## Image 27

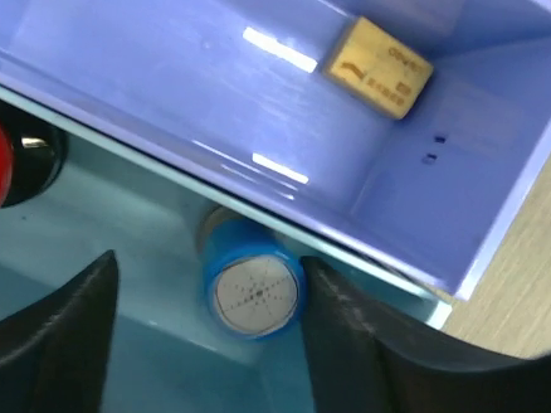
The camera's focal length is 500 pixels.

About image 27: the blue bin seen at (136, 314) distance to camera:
19.6 centimetres
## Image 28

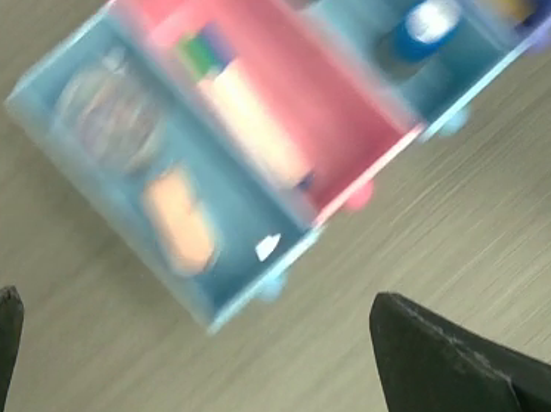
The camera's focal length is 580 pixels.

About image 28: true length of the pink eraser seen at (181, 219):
6.1 centimetres
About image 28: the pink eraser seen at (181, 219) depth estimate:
33.4 centimetres
